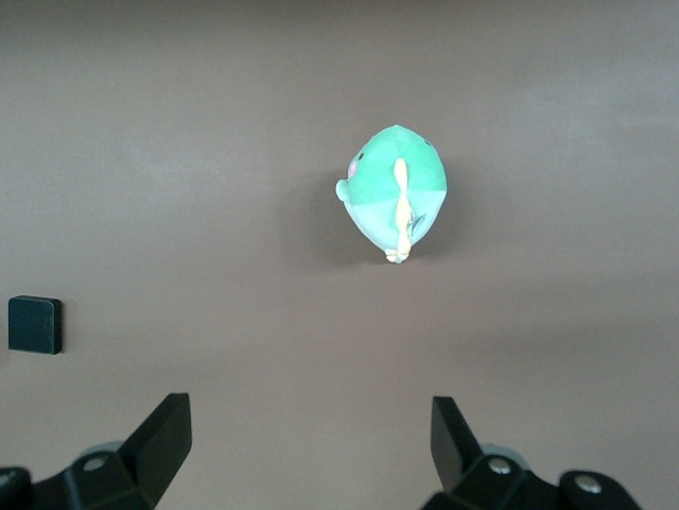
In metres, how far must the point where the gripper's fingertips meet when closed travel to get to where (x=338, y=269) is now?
0.430

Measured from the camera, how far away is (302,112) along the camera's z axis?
57.1 centimetres

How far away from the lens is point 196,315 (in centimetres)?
61.1

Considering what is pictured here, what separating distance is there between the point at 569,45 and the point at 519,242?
0.884ft

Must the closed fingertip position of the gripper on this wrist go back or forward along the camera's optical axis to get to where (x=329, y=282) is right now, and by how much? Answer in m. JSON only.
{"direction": "forward", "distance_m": 0.430}

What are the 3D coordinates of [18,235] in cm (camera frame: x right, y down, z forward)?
(-48.9, -3.2, 61.5)

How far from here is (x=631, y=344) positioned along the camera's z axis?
57.8 cm

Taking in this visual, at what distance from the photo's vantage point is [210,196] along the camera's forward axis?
1.939ft

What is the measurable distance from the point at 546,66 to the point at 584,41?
0.056 metres

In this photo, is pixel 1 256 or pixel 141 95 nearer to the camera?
pixel 141 95

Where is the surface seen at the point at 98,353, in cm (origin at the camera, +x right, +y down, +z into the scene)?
(-37.6, 14.9, 62.7)

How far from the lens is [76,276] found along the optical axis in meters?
0.616

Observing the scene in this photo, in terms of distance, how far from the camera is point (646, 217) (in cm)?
55.9

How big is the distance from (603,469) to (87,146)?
35.15 inches

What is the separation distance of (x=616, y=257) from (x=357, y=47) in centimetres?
46.2

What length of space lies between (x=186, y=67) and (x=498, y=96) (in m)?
0.434

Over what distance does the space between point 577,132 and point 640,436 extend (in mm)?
446

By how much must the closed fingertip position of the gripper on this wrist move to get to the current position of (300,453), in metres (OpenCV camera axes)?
(-0.053, 0.240, 0.461)

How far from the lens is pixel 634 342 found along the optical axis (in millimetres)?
578

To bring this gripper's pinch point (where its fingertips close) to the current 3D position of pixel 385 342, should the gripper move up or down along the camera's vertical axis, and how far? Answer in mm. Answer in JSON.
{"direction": "down", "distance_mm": 65}

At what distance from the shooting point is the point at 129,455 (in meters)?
0.115

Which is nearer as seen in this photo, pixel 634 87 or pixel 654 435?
pixel 634 87

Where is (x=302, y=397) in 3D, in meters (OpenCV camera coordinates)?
(-0.059, 0.212, 0.615)

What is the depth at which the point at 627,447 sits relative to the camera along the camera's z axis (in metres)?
0.594
